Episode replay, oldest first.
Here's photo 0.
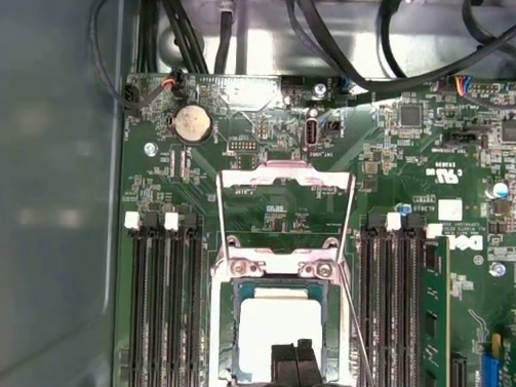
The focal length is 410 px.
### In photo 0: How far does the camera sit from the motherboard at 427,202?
That's 8.8 in.

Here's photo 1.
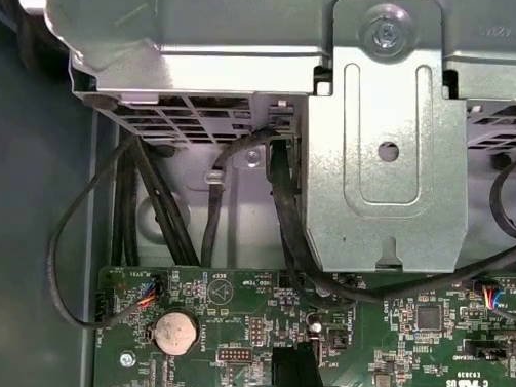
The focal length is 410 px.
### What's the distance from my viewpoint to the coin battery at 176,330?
The depth is 7.6 in.

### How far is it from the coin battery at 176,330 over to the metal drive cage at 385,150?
The distance is about 5.2 in.

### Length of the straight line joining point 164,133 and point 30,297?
Roughly 3.4 in in a straight line.

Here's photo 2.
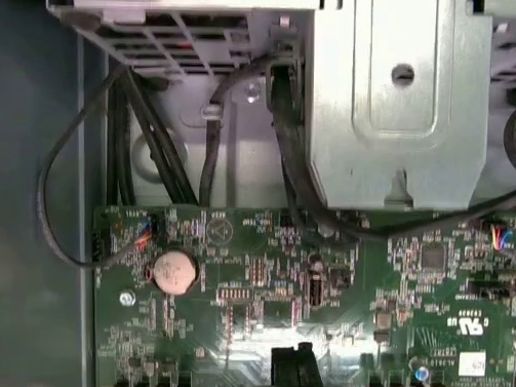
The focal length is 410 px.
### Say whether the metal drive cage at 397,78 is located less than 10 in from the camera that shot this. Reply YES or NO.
YES

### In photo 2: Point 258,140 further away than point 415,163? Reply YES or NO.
YES

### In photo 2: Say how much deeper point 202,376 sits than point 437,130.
About 3.6 in further away.

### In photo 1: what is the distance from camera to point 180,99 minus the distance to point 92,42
by 2.2 in

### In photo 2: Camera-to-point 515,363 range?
Around 7.7 in.

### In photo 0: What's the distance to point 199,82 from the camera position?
Somewhere near 9.2 in.

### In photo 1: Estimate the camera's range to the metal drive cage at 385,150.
4.8 in from the camera.

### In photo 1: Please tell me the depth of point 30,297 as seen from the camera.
5.9 in from the camera.

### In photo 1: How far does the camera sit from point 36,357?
Somewhere near 6.0 in.

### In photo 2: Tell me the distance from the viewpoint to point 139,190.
8.3 in or so.

